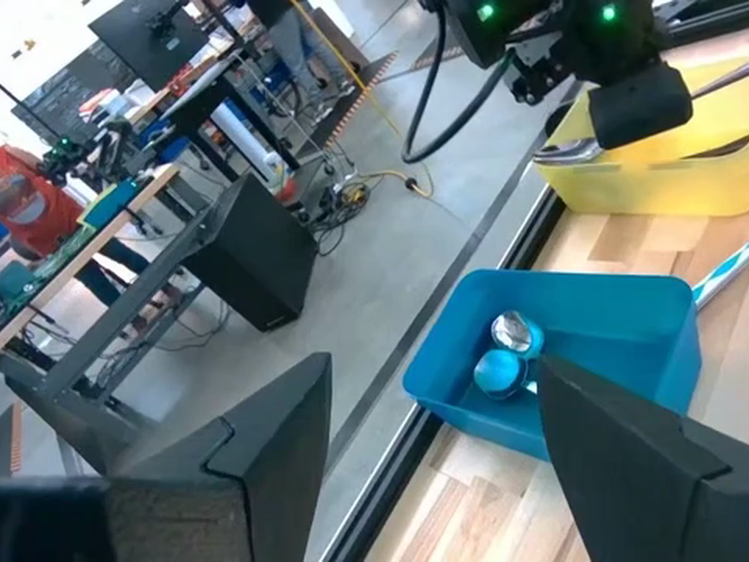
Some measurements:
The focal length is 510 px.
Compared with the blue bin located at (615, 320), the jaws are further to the left in the image.
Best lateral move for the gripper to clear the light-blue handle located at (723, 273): left.
